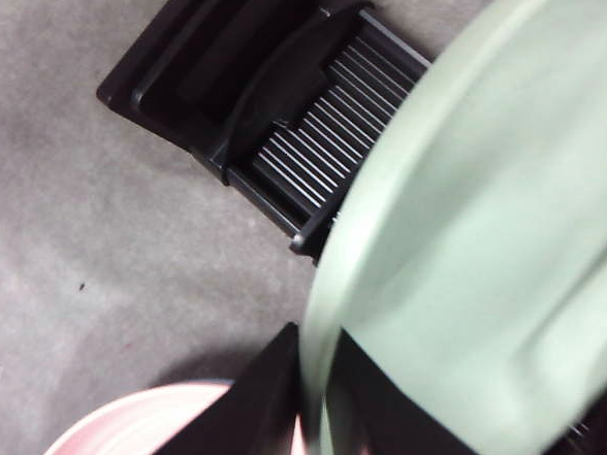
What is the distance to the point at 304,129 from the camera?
24.0 centimetres

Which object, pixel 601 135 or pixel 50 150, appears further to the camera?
pixel 50 150

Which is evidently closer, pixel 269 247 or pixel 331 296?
pixel 331 296

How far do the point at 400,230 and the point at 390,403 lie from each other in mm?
49

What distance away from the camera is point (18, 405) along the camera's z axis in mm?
271

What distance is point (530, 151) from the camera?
5.34 inches

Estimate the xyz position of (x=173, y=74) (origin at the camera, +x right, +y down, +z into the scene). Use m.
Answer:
(-0.051, -0.060, 0.184)

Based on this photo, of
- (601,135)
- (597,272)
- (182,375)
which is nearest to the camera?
(601,135)

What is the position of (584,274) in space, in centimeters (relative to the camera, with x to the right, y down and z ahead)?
(11.9, 2.0, 19.6)

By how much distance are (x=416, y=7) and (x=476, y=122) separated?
0.503 ft

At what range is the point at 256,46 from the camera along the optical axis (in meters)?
0.21

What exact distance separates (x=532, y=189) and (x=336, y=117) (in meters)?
0.11

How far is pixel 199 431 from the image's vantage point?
0.07 metres

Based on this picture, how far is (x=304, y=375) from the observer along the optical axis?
95 mm

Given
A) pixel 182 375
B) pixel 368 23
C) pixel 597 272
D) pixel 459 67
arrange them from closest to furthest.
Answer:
pixel 459 67
pixel 597 272
pixel 368 23
pixel 182 375

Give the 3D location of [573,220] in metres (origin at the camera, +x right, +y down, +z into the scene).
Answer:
(0.101, -0.003, 0.173)

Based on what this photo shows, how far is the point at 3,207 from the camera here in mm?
276

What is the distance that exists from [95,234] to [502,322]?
21.5 cm

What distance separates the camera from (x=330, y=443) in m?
0.10

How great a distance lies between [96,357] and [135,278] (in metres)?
0.05

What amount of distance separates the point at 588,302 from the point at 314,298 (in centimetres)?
16.5

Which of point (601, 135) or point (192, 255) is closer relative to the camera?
point (601, 135)

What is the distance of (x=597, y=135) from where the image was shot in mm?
148
